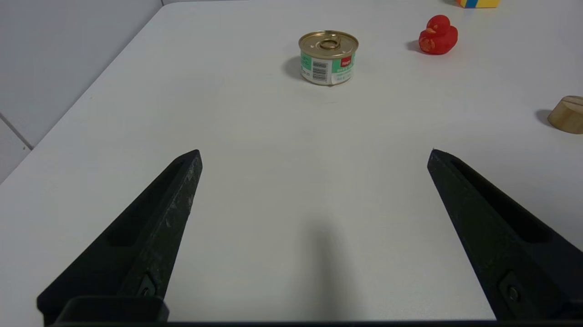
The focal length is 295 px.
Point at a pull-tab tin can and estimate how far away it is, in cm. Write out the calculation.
Position in the image: (328, 57)
Opposite edges: (300, 58), (354, 58)
Size in the image = 354 - 300 = 54 px
Physical size ≈ 6.0 cm
Depth = focal length · physical size / size in the image = 295 · 6.0 / 54 = 32.8 cm
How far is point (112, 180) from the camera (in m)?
0.25
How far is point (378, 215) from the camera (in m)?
0.22
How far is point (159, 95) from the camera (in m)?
0.34
